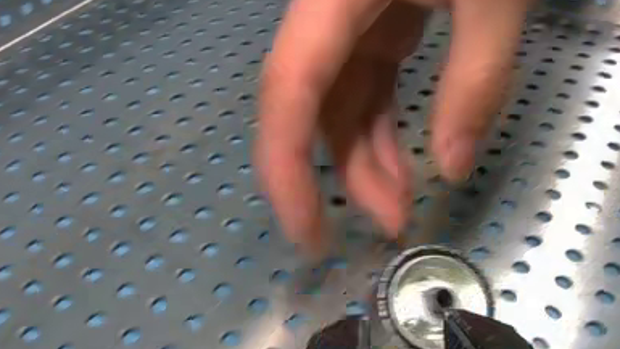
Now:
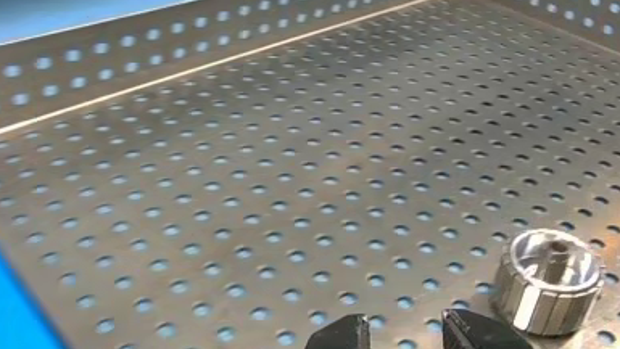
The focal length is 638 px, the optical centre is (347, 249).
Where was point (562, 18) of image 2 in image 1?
out of view
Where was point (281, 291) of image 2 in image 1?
out of view
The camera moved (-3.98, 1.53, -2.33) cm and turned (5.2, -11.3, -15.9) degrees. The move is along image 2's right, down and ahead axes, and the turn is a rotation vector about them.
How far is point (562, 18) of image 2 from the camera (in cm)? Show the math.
Match in image 1: out of view, so can't triangulate
Depth ≈ 47.1 cm
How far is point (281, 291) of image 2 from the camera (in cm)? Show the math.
Match in image 1: out of view, so can't triangulate
Depth ≈ 25.1 cm
